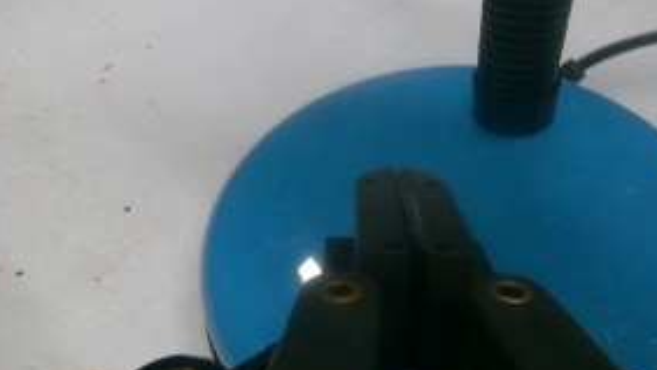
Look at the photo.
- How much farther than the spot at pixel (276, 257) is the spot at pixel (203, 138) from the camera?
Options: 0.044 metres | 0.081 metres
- 0.081 metres
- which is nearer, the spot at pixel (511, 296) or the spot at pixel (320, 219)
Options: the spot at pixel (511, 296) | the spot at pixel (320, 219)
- the spot at pixel (511, 296)
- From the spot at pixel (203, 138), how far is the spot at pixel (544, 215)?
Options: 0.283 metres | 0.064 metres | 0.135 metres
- 0.135 metres
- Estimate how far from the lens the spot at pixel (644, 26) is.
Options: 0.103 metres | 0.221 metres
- 0.221 metres
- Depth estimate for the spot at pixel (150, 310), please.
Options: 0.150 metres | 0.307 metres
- 0.150 metres
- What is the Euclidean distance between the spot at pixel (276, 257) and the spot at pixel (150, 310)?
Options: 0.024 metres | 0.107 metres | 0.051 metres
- 0.051 metres
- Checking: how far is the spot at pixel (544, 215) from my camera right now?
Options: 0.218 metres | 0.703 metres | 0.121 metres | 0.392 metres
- 0.121 metres
